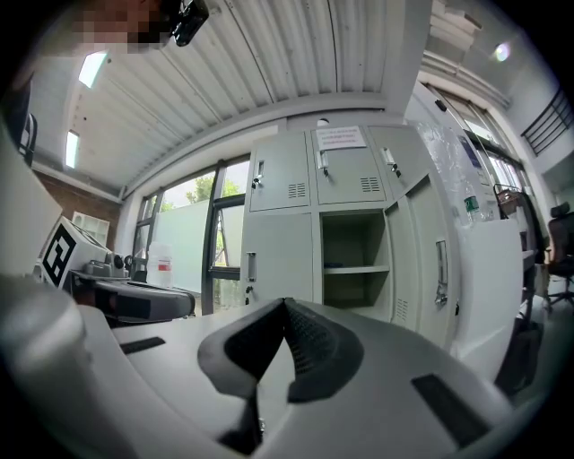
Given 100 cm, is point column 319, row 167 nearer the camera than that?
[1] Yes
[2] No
1
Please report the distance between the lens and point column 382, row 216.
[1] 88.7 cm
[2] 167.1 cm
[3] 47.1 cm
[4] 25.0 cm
3
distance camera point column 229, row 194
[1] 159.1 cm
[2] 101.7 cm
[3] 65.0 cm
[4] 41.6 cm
1
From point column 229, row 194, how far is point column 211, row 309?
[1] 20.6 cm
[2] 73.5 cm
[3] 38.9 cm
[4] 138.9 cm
4
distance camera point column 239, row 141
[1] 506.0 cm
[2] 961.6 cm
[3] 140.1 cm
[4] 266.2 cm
3
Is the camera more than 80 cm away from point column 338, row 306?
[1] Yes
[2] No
2
